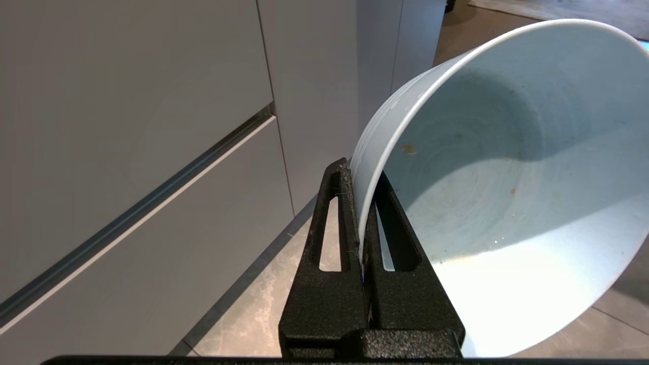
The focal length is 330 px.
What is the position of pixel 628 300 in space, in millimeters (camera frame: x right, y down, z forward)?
(706, 260, 770)

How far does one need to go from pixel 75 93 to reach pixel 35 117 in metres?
0.041

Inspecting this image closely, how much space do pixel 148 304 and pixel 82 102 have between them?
32.9cm

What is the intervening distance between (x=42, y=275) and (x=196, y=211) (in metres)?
0.200

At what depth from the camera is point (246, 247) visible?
0.698m

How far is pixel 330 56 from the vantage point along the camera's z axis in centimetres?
65.7

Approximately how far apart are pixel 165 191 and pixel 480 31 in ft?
5.698

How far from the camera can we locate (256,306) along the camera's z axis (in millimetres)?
780

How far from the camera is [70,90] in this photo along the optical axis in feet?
1.048

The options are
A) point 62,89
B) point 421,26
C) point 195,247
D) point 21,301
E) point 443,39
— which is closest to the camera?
point 62,89

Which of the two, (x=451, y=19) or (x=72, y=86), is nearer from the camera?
(x=72, y=86)

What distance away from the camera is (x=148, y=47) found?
0.362m

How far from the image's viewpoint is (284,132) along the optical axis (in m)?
0.639

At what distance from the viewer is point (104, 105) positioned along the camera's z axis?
1.151 ft

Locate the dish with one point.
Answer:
(507, 192)

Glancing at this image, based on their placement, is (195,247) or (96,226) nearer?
(96,226)

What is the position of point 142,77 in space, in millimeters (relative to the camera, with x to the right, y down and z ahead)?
(-204, -125, 371)

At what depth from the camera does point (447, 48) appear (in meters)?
1.535
